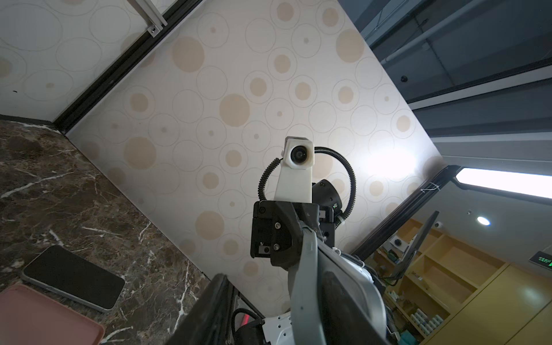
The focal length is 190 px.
Prompt: Estimate depth: pixel [132, 179]. Report lengths in centimetres. Number only.
Response: 67.3

Prompt: What's the depth to pixel [285, 17] (centimetres)? Number only.
Response: 66.2

Prompt: is pixel [457, 76] more distant from the lens than pixel [182, 106]
(Y/N)
Response: Y.

Prompt: Please determine how far apart pixel [182, 106] and pixel [285, 17] are. Report lengths in centimetres. Number only.
Response: 45.5

Prompt: How far back from the lens is pixel [108, 59] (centimetres)? Number only.
Response: 57.9

Prompt: the depth at pixel [104, 109] (centimetres)? Number only.
Response: 64.1

Prompt: What distance is pixel [390, 99] from the camera at (centimetres)? Number only.
Response: 72.4

